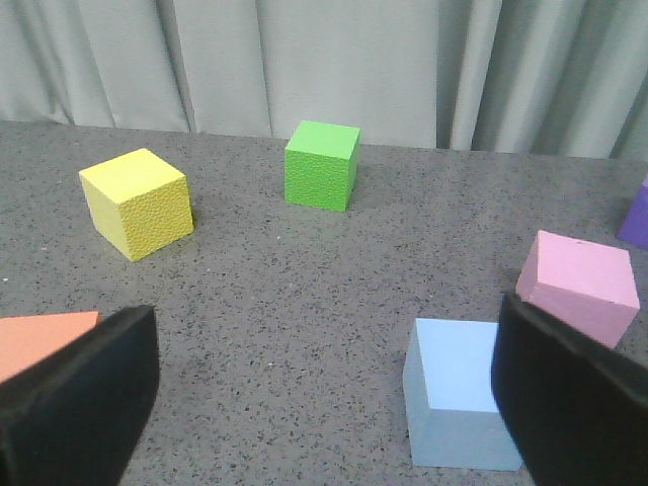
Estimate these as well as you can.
How far back from the lens is the yellow cube (inches)?

15.2

Where in the image can you see a blue block?

[456, 400]

